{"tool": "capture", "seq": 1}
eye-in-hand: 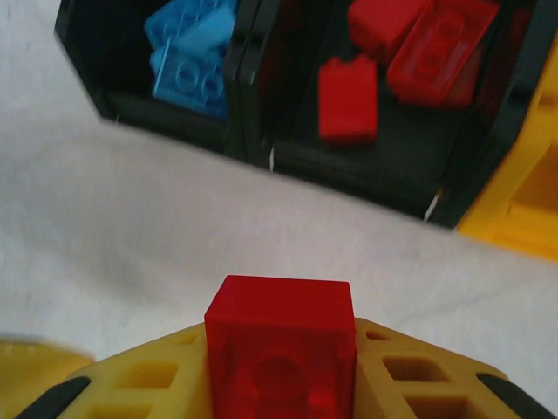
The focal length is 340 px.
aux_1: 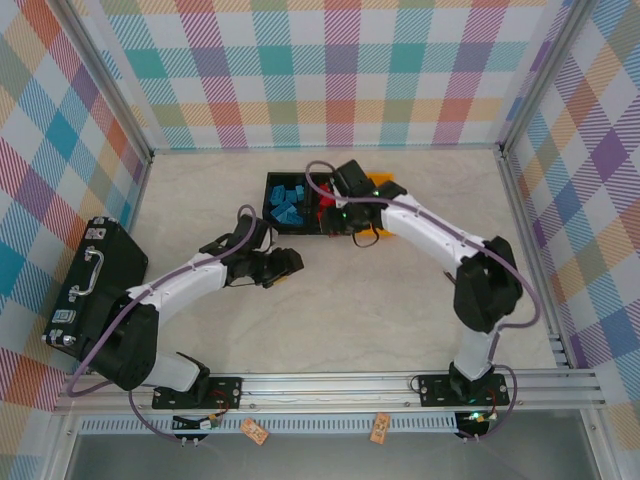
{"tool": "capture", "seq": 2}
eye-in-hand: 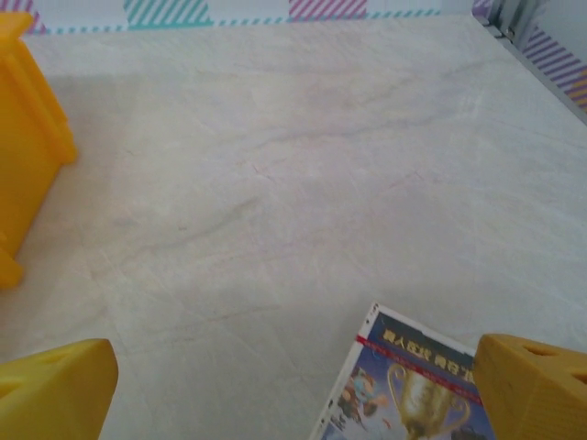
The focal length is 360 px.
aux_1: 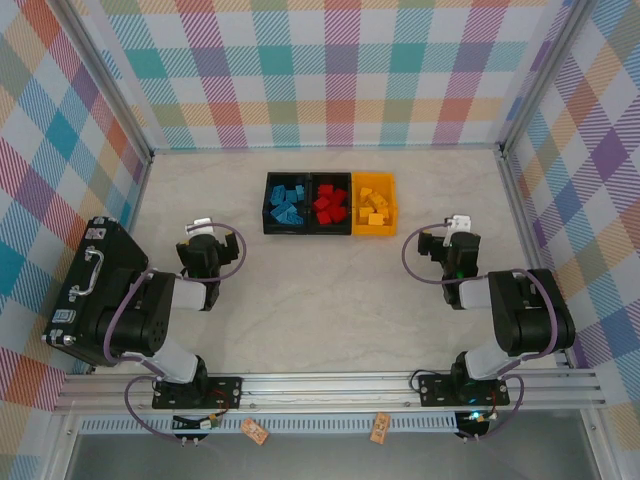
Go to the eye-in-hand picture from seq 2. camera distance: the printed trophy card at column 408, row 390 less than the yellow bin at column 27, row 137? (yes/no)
Yes
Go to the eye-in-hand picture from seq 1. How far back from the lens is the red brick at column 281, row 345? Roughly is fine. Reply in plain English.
About 7 centimetres from the camera.
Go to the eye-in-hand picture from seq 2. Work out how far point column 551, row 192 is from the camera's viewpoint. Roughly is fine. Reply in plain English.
Estimated at 22 centimetres.
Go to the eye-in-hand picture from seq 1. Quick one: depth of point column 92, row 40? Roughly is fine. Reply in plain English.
It's roughly 21 centimetres from the lens.
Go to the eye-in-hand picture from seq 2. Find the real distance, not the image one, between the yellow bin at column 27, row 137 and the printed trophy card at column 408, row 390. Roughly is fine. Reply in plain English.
I'd say 22 centimetres.
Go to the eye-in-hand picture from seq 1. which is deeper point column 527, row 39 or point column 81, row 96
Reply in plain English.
Point column 81, row 96 is more distant.
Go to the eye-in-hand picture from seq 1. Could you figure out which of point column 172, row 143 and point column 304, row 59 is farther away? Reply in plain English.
It would be point column 172, row 143.
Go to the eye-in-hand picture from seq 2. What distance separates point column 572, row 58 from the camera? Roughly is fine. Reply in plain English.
Somewhere near 34 centimetres.
